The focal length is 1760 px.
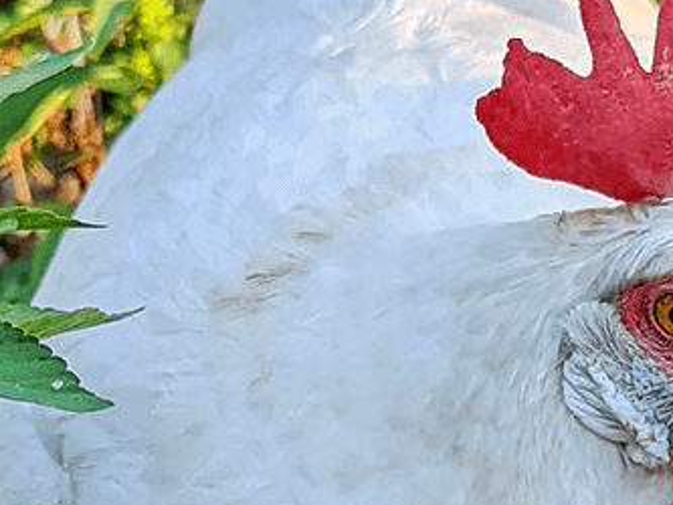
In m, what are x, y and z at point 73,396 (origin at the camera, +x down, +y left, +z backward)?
(0.12, 0.22, -1.49)

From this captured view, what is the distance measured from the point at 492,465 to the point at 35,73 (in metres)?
0.57

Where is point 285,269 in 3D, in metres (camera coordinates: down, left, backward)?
(0.02, 0.06, -1.98)

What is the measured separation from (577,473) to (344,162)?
1.88 feet

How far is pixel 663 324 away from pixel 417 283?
0.28m

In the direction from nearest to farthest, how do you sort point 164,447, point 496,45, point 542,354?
1. point 542,354
2. point 164,447
3. point 496,45

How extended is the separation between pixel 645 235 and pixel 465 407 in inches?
9.7

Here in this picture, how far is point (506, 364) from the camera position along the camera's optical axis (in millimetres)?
1670

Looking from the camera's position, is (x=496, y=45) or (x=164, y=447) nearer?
(x=164, y=447)

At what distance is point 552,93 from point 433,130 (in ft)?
1.24

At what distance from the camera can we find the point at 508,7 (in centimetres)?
243

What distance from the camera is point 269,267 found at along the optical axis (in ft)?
6.55

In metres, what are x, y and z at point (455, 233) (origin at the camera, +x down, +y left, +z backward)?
(-0.02, -0.12, -1.81)

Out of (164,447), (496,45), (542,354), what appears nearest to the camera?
(542,354)

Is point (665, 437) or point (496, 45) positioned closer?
point (665, 437)

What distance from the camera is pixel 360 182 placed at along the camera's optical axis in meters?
2.04

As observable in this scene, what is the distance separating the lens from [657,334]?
1611mm

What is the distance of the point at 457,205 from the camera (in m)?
1.98

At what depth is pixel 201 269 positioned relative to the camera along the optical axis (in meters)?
2.08

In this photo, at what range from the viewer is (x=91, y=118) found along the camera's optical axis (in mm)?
3588

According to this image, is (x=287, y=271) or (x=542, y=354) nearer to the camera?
(x=542, y=354)

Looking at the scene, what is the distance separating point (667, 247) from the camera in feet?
5.22

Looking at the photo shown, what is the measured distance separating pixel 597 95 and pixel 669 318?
0.27 metres
